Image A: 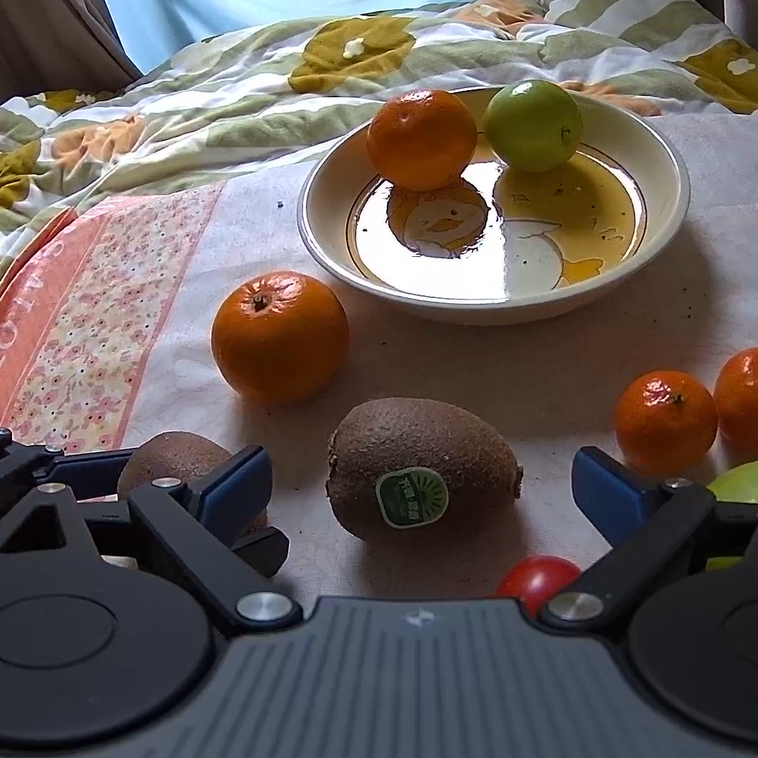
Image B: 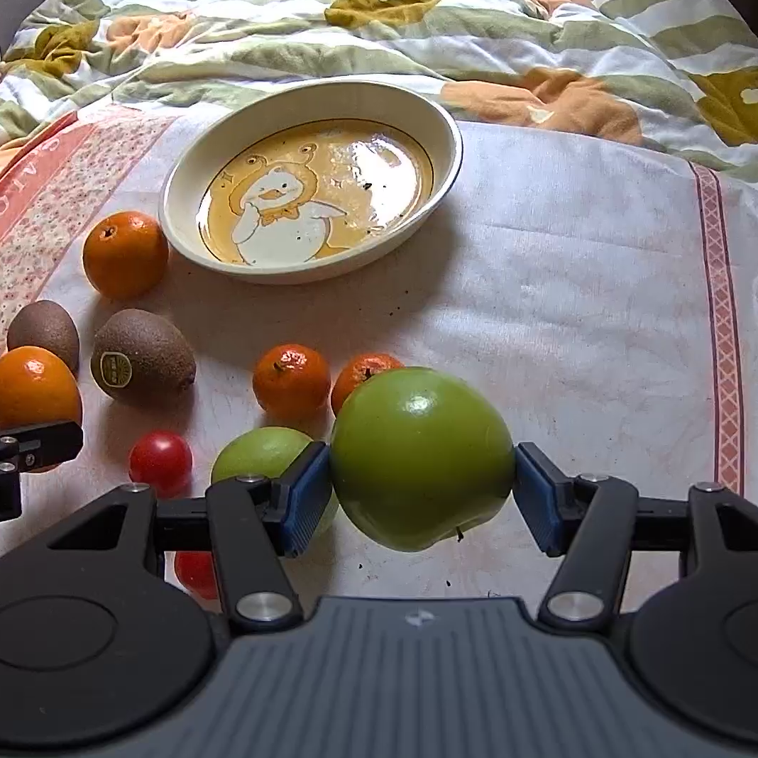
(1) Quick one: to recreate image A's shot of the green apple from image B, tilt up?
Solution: no
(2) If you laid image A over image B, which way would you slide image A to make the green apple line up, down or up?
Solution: down
